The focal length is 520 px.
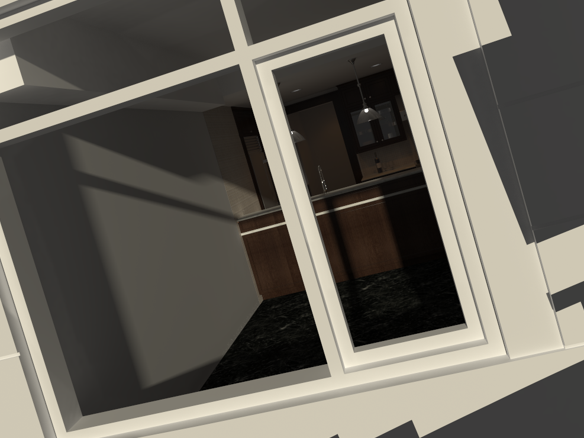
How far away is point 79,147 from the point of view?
370 centimetres

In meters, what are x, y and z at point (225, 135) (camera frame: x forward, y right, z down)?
(6.96, -0.89, -1.12)

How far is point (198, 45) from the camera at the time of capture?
5.09 meters

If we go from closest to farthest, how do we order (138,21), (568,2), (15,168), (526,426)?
(568,2), (526,426), (15,168), (138,21)

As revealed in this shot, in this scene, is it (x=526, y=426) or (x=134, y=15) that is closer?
(x=526, y=426)

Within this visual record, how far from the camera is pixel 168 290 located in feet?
14.7

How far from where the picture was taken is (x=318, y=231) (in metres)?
2.52

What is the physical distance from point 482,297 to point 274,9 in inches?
129

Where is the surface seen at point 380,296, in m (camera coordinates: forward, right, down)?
(5.58, 0.93, 0.80)

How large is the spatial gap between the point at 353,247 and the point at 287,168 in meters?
4.01

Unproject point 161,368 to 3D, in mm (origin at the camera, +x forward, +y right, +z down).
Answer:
(4094, -987, 1126)

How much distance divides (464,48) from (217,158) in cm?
457

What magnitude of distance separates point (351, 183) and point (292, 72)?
7.24 m

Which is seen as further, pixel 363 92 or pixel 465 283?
pixel 363 92

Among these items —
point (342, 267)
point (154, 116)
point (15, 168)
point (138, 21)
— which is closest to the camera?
point (15, 168)

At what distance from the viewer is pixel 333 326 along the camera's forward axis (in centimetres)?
259

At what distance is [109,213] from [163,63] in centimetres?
163

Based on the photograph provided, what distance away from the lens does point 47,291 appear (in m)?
3.09

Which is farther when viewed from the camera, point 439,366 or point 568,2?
point 439,366

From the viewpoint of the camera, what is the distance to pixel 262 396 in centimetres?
264

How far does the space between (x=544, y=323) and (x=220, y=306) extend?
3.65m

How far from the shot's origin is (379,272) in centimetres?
645

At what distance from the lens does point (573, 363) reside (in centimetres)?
230
